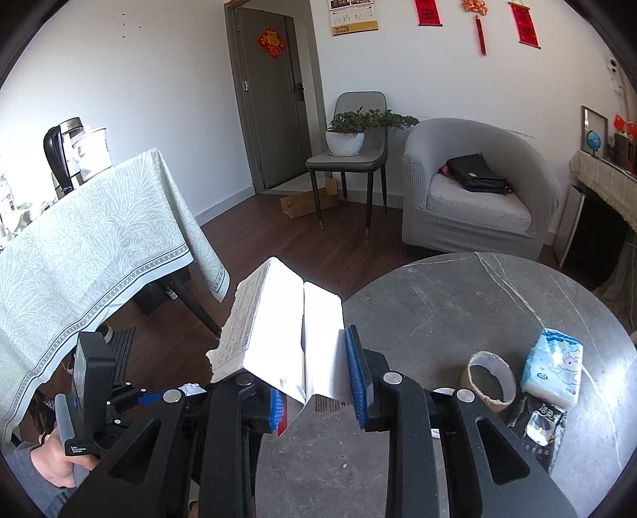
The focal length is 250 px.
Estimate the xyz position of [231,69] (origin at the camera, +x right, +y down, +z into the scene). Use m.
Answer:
(-0.770, -1.772, 1.530)

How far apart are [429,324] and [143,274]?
573 mm

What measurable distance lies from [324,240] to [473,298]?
1.18 meters

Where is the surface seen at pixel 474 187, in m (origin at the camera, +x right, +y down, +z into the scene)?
(0.700, -0.364, 0.885)

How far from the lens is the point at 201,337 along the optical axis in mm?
900

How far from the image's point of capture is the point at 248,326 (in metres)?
0.09

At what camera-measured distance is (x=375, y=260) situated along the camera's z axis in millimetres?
1182

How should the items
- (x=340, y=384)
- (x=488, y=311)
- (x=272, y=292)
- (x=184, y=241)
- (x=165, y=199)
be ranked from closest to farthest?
(x=340, y=384) → (x=272, y=292) → (x=488, y=311) → (x=165, y=199) → (x=184, y=241)

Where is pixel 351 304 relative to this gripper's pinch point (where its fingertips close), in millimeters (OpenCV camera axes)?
(35, 2, 126)

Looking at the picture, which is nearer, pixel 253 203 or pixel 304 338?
pixel 304 338

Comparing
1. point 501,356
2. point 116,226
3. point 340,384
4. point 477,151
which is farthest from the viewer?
point 477,151

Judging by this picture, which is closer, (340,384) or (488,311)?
(340,384)

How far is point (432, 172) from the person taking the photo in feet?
3.25

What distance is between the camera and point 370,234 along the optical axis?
138.1cm

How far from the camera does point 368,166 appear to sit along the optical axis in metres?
1.12

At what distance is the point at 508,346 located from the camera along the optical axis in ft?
0.58

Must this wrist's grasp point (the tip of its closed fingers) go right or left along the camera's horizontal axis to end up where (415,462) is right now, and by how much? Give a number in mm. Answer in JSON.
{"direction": "right", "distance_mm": 21}

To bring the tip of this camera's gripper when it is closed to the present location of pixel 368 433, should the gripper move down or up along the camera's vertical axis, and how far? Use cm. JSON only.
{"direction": "down", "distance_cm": 8.4}

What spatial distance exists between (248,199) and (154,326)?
1563mm

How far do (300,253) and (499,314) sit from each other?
1149 millimetres

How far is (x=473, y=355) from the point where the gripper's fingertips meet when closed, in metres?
0.13

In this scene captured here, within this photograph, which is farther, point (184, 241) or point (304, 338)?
point (184, 241)

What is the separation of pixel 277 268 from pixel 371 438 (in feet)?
0.45

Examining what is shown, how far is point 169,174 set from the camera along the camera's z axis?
0.45 m

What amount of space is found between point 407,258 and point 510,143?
2.825 feet

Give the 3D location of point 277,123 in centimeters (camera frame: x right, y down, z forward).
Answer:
(-41.3, -146.7, 214.5)

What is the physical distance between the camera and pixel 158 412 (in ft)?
0.17
